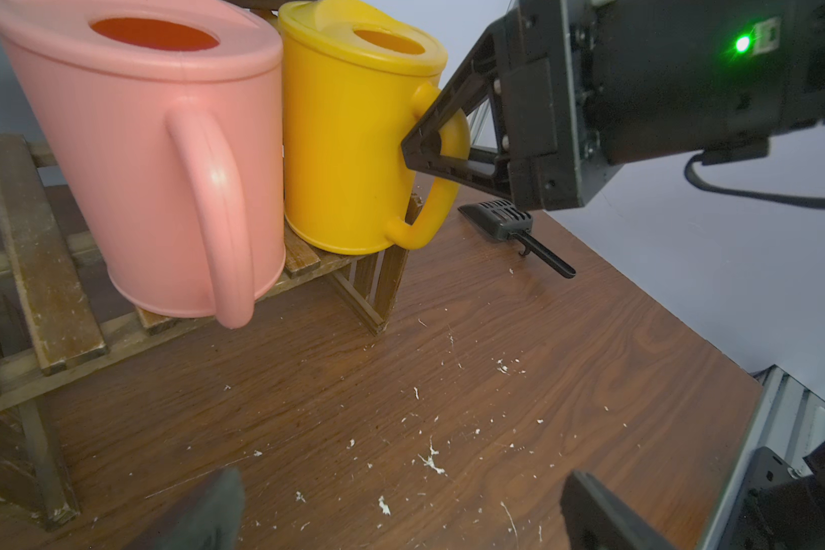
* **the yellow can located at [362, 64] above/below tool axis (wrist cam):** up by 10.3 centimetres
* **left or right the pink can located at [147, 66]:** left
* **L/R offset to the yellow can located at [362, 64]:** left by 1.8 centimetres
